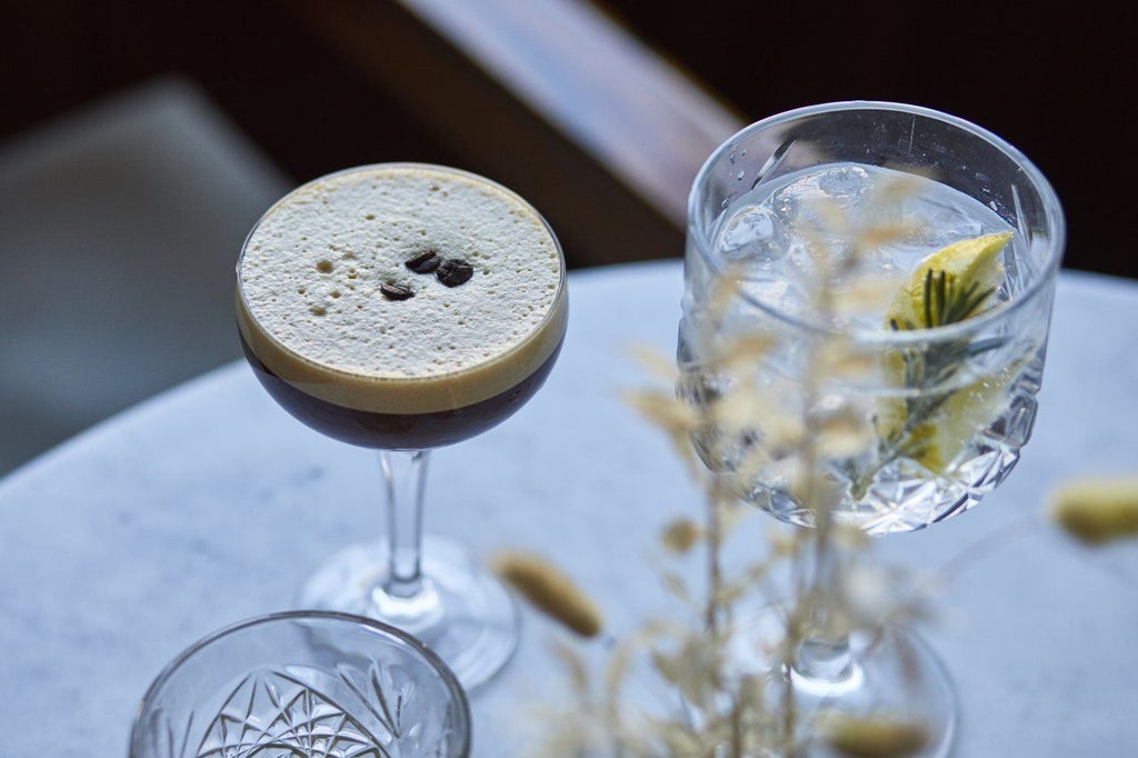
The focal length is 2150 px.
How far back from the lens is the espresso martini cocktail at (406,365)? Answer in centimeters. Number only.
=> 59
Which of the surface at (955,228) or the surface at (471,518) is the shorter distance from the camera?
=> surface at (955,228)
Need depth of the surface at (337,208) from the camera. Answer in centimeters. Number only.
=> 63
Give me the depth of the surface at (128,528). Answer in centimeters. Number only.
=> 71
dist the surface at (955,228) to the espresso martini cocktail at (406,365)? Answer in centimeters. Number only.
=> 16
